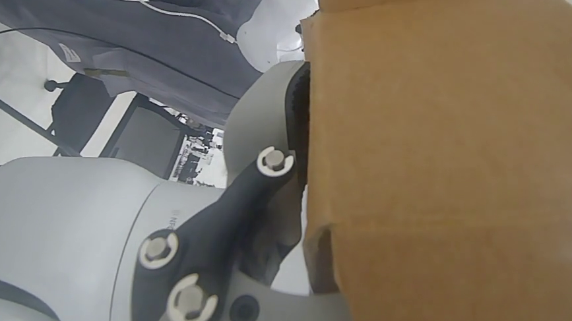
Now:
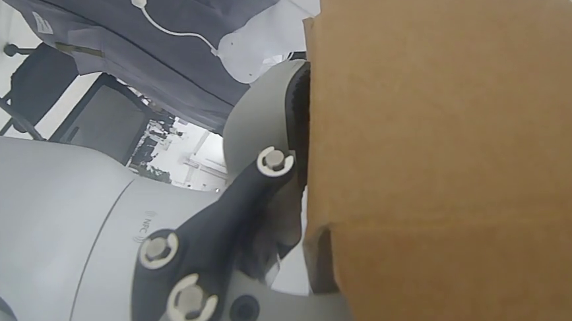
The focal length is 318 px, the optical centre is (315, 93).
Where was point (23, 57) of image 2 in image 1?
[61, 89]
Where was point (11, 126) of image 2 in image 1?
[58, 155]
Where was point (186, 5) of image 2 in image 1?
[197, 16]
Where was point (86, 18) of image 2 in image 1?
[106, 42]
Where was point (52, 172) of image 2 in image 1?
[82, 183]
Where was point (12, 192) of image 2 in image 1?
[48, 205]
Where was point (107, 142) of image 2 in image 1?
[147, 159]
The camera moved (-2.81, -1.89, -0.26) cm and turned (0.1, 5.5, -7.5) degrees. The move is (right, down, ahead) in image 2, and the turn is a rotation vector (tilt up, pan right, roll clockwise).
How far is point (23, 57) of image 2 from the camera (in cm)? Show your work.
Same point in image 1: (61, 89)
Lens distortion: too large to triangulate
Depth by eye ≈ 161.3 cm
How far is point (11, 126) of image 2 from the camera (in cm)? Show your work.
Same point in image 1: (58, 155)
Lens distortion: too large to triangulate
Depth by eye ≈ 115.5 cm
